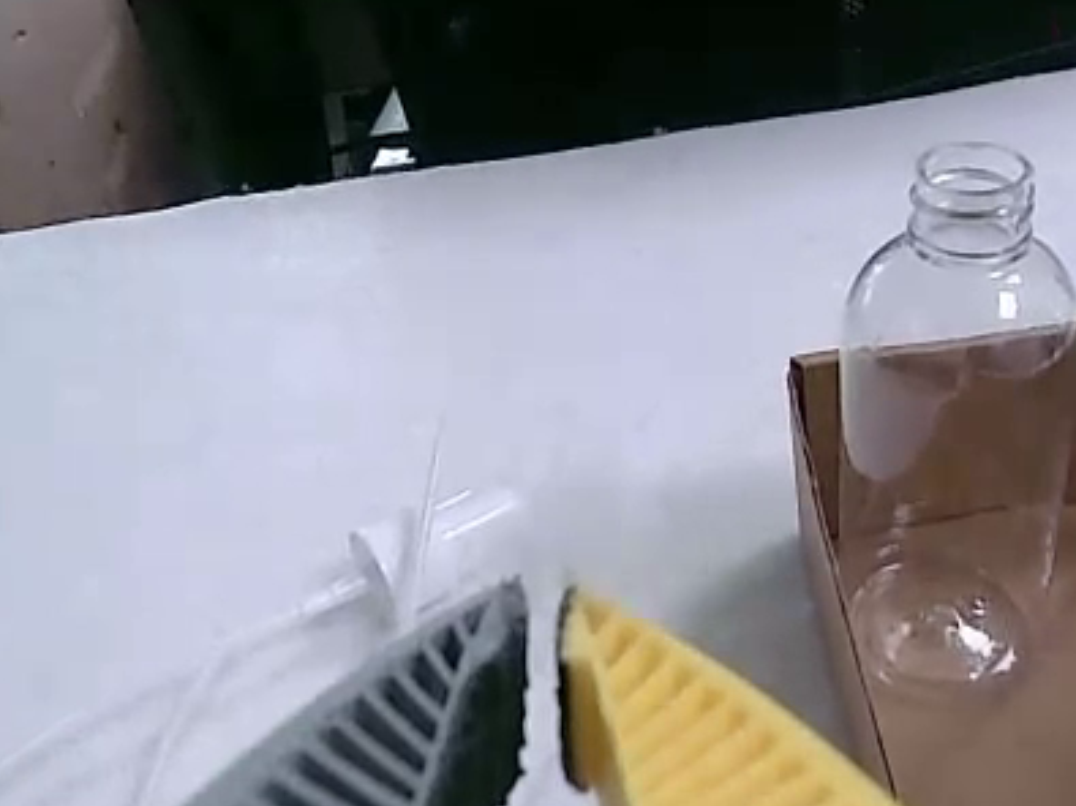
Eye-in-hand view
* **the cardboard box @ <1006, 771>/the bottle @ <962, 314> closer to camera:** bottle
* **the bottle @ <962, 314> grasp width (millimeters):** 41
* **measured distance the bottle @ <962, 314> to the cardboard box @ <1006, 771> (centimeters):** 9.7
